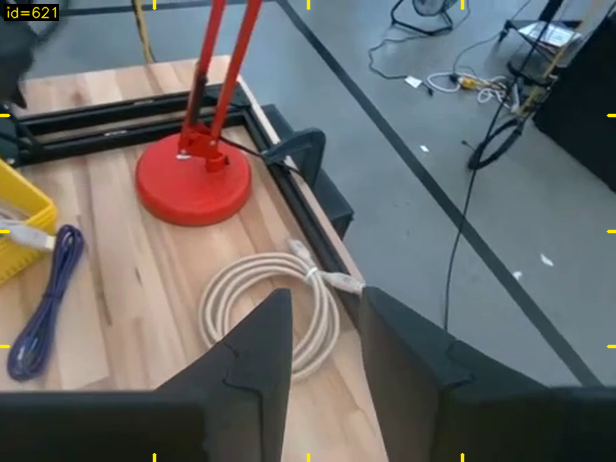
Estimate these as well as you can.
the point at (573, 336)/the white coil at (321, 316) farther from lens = point at (573, 336)
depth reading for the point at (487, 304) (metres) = 1.5
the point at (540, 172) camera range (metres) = 2.0
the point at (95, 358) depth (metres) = 0.4
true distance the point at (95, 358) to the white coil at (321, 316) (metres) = 0.2
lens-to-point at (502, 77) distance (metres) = 2.5
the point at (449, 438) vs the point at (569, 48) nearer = point at (449, 438)
